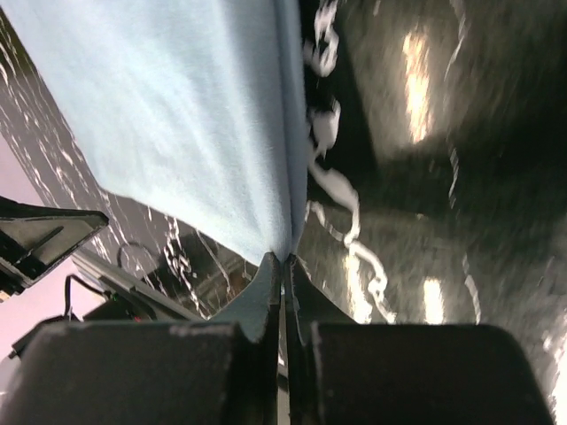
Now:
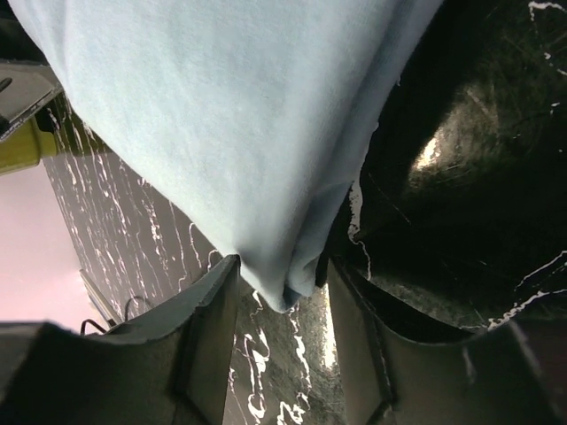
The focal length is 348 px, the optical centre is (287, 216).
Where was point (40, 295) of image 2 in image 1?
hidden
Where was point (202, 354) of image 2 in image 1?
on the gripper
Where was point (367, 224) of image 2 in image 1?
moved
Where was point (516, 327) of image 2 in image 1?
on the gripper
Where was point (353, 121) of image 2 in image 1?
moved
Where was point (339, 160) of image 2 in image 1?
moved
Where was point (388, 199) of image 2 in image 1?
moved
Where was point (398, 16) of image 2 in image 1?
moved
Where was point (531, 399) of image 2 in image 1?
on the gripper
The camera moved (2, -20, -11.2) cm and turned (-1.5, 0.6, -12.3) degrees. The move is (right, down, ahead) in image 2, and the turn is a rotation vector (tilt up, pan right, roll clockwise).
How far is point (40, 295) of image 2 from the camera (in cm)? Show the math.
Same point in image 1: hidden, so can't triangulate
Depth by eye ≈ 81.0 cm
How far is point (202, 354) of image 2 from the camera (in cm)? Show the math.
Same point in image 1: it moves with the camera, so can't triangulate
Depth by eye ≈ 7.3 cm
